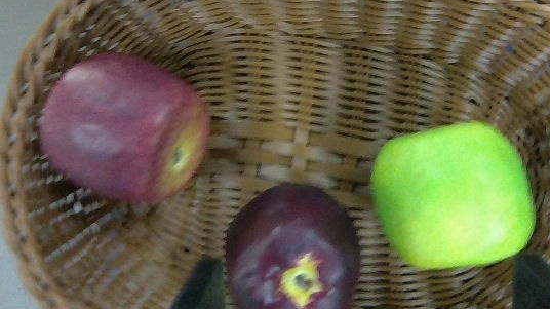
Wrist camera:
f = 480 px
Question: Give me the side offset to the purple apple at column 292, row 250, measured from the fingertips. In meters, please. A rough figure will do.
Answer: left by 0.03m

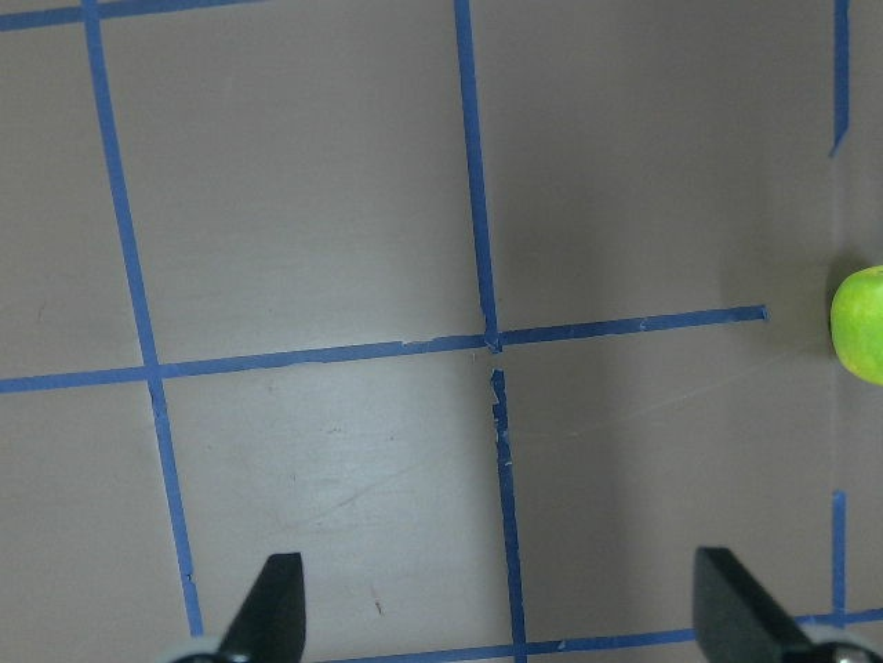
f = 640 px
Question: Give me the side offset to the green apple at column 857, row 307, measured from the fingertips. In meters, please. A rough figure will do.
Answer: right by 0.25m

